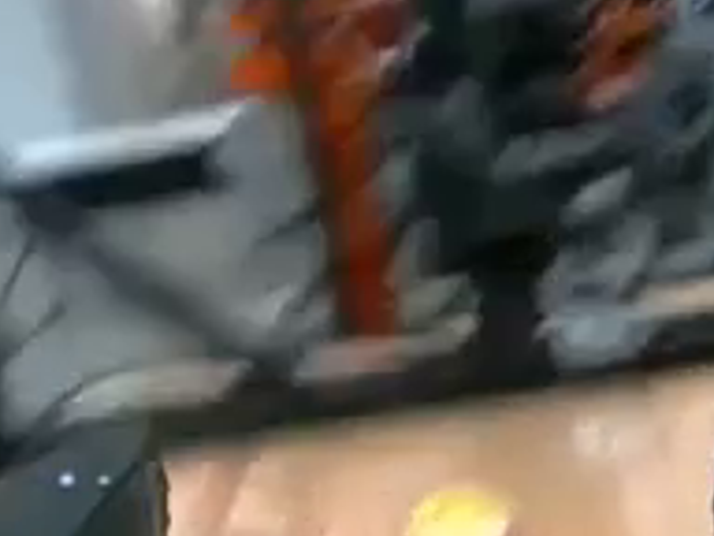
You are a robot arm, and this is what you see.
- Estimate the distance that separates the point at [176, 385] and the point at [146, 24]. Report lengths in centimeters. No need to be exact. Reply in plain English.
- Around 361cm, point to point.
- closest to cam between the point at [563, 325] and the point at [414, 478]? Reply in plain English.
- I'd say the point at [414, 478].
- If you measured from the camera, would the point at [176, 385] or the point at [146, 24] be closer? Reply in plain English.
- The nearer one is the point at [176, 385].
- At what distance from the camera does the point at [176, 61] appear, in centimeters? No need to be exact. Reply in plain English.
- About 427cm.
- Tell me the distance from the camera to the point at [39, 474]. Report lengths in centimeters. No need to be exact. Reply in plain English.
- About 9cm.
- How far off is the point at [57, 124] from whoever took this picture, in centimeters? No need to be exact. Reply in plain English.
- The camera is 435cm from the point at [57, 124].
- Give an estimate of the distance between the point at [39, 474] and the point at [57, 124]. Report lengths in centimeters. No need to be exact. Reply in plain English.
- Best guess: 443cm.
